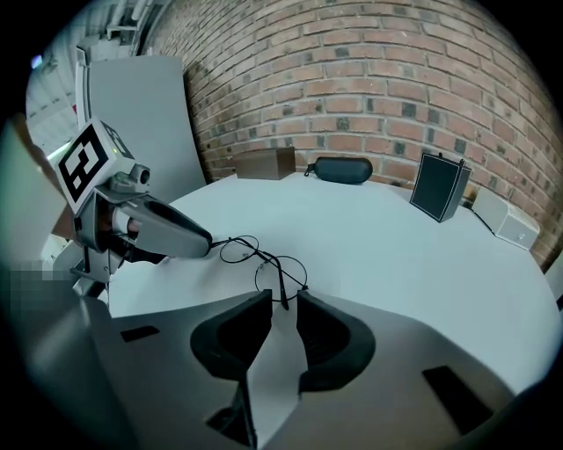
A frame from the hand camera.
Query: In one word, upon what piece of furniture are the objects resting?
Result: Table
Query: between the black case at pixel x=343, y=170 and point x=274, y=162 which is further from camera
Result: point x=274, y=162
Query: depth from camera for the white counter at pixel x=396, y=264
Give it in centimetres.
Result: roughly 13.2 centimeters
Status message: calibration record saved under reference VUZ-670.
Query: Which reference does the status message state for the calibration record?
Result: VUZ-670
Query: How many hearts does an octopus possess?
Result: An octopus possesses three hearts.
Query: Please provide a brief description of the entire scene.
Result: A wide-angle view shows a robotic gripper above a white table, with a second gripper bearing a black-and-white marker at the left and a thin black cable lying between them. Towards the back of the table are a brown box, a dark rounded case, a dark upright box-shaped object and a white box-shaped object. A brick wall stands behind them.
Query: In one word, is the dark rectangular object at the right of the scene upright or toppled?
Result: Upright
